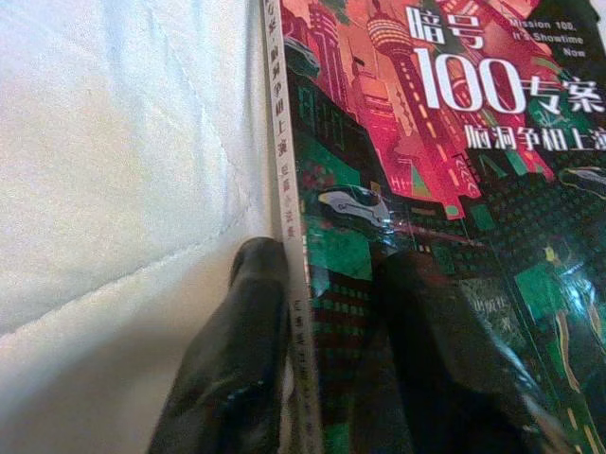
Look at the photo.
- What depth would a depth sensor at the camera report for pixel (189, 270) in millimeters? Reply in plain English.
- 92 millimetres from the camera.
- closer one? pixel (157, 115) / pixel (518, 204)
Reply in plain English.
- pixel (157, 115)
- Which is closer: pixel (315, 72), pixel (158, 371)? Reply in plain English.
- Closer: pixel (158, 371)
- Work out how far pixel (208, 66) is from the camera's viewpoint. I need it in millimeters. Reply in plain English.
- I'd estimate 116 millimetres.
